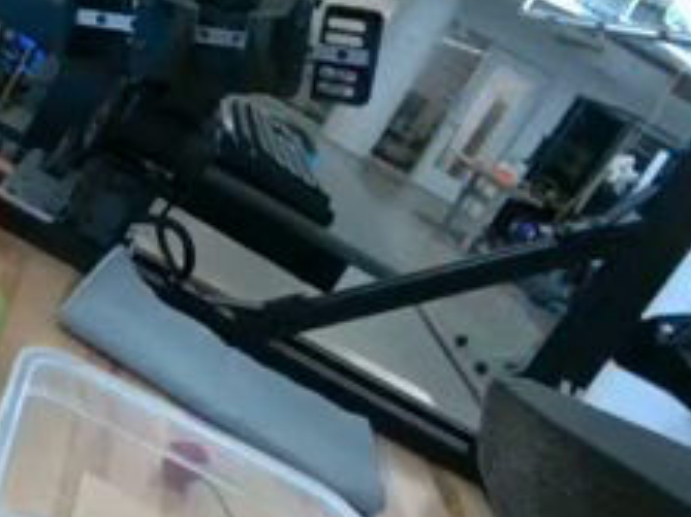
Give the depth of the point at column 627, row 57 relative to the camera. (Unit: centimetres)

I'd estimate 491.5cm.

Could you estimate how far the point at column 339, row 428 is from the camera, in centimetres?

The depth is 67.6cm.

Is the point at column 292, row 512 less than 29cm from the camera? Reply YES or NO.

NO

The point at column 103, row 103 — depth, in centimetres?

I'd say 76.6cm.

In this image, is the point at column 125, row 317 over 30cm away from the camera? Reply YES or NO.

YES

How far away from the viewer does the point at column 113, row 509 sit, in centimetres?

I'd estimate 38.6cm.

